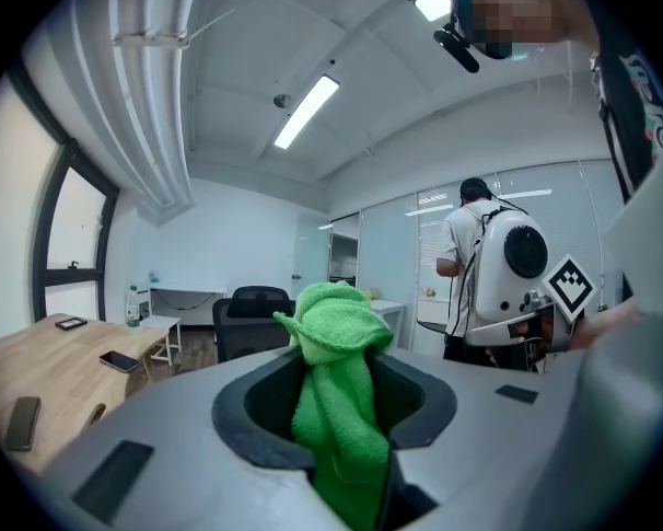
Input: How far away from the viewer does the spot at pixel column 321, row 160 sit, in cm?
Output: 320.2cm.
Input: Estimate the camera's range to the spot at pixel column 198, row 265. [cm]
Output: 224.3cm.
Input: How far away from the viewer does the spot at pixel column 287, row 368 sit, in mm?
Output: 72mm.
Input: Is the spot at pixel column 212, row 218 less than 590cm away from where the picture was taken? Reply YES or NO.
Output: YES.
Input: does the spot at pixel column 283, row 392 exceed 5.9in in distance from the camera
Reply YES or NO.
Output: NO.
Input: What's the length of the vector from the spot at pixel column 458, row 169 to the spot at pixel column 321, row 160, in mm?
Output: 2649mm.
